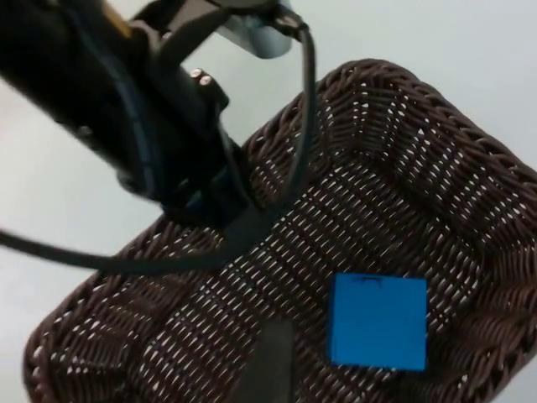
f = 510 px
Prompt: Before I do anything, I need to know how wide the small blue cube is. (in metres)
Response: roughly 0.061 metres

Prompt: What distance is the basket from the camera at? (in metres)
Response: roughly 0.417 metres

